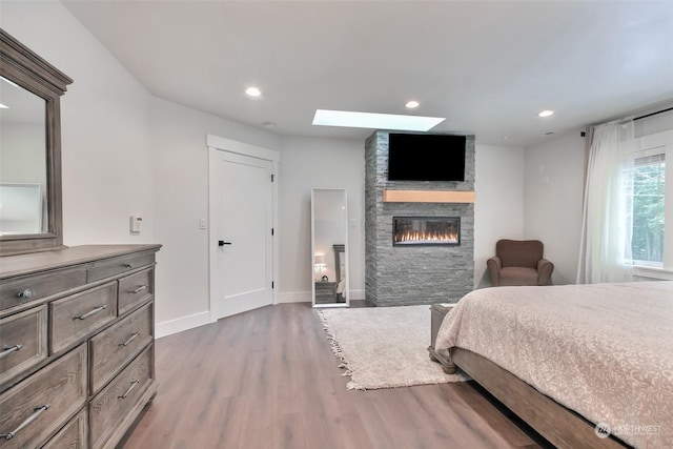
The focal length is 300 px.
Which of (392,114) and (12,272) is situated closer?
(12,272)

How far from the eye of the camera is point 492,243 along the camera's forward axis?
4.97m

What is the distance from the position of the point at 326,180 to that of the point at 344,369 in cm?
283

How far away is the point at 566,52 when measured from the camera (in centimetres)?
216

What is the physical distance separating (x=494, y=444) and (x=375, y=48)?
252 cm

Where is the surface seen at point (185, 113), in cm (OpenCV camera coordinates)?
(-163, -120, 323)

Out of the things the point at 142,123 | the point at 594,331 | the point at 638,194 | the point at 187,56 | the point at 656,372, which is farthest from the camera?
the point at 638,194

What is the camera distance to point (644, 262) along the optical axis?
339cm

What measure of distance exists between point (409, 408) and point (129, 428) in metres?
1.61

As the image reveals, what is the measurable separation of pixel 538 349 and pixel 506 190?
418 centimetres

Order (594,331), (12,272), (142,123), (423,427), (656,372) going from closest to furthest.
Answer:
(12,272), (656,372), (594,331), (423,427), (142,123)

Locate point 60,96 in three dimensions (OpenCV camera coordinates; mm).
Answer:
(-1556, -723, 1685)

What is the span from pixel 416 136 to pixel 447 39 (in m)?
2.11

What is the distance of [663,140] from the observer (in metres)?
3.19

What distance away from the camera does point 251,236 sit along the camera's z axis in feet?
12.9

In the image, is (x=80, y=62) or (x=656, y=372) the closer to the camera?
(x=656, y=372)

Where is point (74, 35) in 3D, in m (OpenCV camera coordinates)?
(-1.63, -1.18, 1.86)

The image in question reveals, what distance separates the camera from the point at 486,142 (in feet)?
15.6

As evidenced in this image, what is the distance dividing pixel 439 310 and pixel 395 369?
0.57m

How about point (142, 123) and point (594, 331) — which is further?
point (142, 123)

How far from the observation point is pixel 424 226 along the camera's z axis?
171 inches

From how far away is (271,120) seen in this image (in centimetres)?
365

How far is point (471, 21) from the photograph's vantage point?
1840mm
